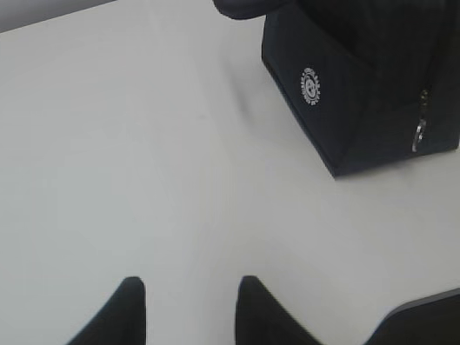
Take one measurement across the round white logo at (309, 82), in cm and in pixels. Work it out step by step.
Real size ≈ 3.6 cm
Endpoints: (308, 67), (311, 105)
Size in the image = √((311 - 308)² + (105 - 67)²) = 38 px
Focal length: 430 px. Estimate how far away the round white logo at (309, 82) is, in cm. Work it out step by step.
Depth = focal length · real size / size in the image = 430 · 3.6 / 38 = 40.7 cm
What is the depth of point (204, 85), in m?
0.53
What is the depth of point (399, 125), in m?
0.38
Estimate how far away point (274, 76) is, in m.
0.50
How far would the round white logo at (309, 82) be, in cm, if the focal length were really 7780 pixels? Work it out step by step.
Depth = focal length · real size / size in the image = 7780 · 3.6 / 38 = 737.1 cm
